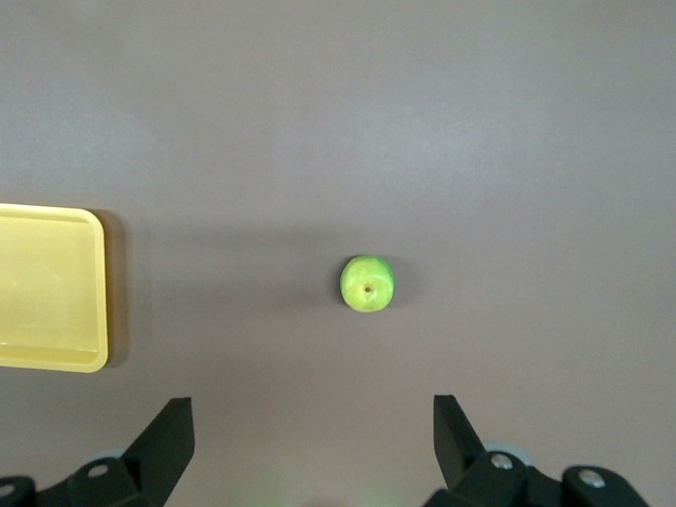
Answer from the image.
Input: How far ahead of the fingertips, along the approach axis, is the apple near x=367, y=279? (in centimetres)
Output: Approximately 40.7 cm.
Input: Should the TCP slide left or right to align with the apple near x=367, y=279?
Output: Should be right.
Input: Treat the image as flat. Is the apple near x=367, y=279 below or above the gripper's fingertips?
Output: The apple near x=367, y=279 appears above the gripper's fingertips in the image.
